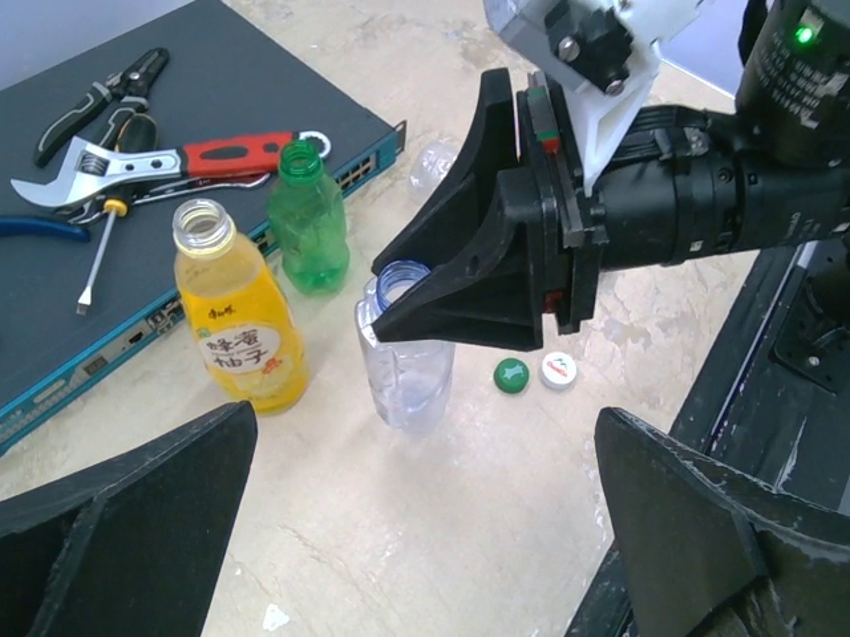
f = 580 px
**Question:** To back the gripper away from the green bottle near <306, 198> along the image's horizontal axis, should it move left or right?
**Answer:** Right

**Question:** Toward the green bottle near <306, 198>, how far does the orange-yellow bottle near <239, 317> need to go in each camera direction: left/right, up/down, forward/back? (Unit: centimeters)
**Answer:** 2.3 cm right, 8.8 cm up and 7.0 cm forward

